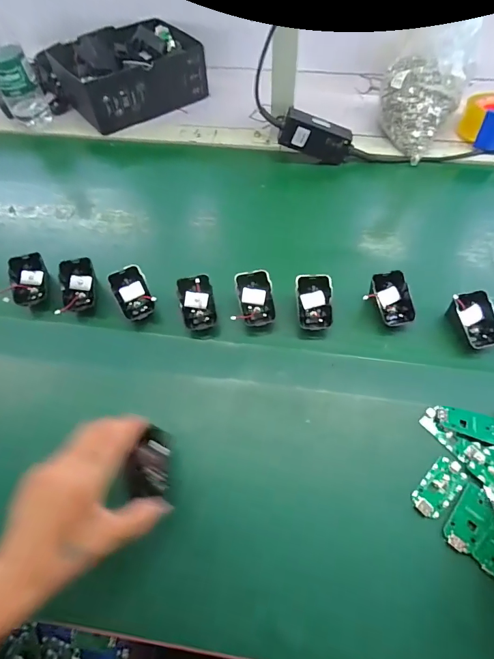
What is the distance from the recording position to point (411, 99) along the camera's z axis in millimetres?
621

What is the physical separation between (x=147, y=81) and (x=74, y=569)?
0.759m

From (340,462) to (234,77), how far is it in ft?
2.635

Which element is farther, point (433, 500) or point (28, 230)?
point (28, 230)

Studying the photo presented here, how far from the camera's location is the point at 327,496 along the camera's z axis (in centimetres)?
39.9

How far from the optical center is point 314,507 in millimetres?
398

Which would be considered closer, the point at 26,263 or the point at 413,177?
the point at 26,263

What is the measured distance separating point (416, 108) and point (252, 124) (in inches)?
11.18

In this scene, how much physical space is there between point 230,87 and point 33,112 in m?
0.390

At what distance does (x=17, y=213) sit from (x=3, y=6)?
4.180 ft

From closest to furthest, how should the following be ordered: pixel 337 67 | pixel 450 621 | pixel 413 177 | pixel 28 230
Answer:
pixel 450 621 → pixel 28 230 → pixel 413 177 → pixel 337 67

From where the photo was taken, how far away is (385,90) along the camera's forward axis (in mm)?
637

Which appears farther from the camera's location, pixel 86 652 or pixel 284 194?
pixel 284 194

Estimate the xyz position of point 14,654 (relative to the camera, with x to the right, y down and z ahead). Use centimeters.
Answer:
(-31.1, 43.5, 50.8)

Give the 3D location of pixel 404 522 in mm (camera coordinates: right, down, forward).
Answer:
(155, 189, 373)

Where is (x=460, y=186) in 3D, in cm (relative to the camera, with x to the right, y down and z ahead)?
(39.3, -26.3, 70.0)

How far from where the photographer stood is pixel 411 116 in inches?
24.80

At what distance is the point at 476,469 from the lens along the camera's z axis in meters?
0.385

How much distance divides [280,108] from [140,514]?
1.986 feet

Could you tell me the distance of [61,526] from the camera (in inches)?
11.06

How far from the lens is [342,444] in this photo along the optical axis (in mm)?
411

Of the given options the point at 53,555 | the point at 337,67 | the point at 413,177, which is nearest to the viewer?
the point at 53,555

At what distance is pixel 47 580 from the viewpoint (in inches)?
10.89
